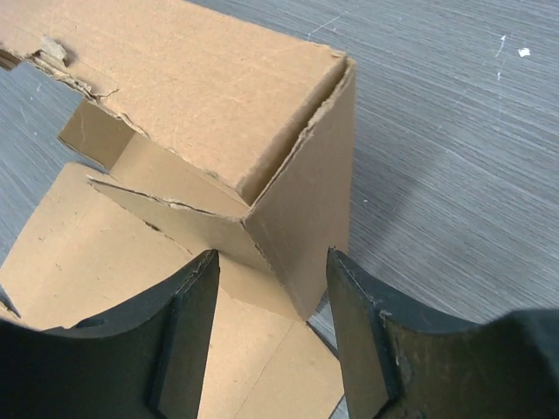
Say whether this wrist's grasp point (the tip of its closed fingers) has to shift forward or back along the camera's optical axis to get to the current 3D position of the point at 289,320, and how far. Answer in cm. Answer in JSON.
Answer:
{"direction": "forward", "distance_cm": 12.0}

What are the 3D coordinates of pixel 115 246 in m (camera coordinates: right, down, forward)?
(-0.159, 0.033, 0.341)

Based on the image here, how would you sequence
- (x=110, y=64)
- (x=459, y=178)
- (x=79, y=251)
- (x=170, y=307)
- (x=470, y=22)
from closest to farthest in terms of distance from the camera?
1. (x=170, y=307)
2. (x=110, y=64)
3. (x=459, y=178)
4. (x=470, y=22)
5. (x=79, y=251)

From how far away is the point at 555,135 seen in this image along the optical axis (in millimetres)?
238

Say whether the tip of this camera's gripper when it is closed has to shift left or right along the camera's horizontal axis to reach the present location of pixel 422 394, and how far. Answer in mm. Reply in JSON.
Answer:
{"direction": "right", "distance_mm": 28}

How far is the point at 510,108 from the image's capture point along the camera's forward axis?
251mm

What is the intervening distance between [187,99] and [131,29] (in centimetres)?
4.9

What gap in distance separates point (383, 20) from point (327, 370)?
29.7cm

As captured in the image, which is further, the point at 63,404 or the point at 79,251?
the point at 79,251

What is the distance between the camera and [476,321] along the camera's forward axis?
0.23 meters

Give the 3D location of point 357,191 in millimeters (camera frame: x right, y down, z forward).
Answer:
(66, -18, 275)

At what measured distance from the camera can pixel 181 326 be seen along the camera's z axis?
91 millimetres

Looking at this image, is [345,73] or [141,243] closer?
[345,73]

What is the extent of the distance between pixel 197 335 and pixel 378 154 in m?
0.22

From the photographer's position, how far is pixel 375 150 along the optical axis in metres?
0.28

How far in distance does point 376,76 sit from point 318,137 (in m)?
0.21

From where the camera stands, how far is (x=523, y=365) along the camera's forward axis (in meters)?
0.04

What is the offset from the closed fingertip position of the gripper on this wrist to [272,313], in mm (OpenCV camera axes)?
(1, 63, 125)

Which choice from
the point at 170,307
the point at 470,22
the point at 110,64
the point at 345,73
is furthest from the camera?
the point at 470,22

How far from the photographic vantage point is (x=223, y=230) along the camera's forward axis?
120 mm

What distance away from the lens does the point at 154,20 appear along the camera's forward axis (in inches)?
5.25

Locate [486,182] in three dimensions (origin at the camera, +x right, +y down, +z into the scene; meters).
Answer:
(0.153, -0.023, 0.246)

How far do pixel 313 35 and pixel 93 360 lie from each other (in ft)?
1.11

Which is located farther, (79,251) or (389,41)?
(79,251)

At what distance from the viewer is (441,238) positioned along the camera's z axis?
9.74 inches

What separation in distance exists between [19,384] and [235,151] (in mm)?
74

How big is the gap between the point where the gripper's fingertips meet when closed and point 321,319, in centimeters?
13.5
